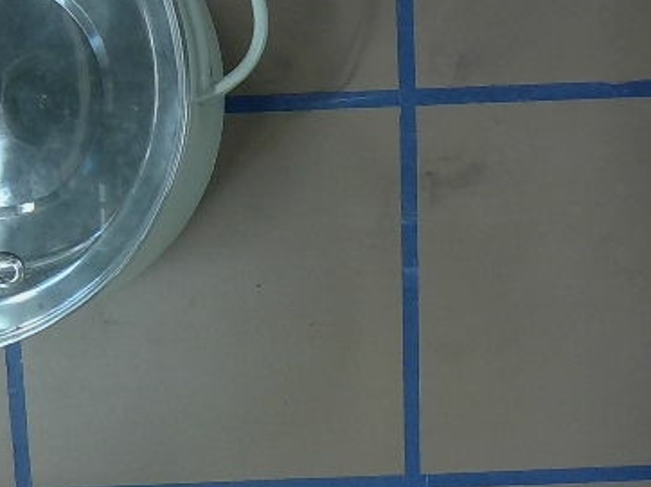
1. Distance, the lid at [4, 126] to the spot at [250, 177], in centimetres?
15.6cm
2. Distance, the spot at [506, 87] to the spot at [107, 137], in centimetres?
23.8cm
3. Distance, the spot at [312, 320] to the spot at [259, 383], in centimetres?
5.1cm
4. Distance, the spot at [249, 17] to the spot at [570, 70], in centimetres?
19.0cm
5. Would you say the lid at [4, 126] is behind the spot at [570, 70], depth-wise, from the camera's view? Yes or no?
no
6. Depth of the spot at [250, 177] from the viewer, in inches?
19.4in
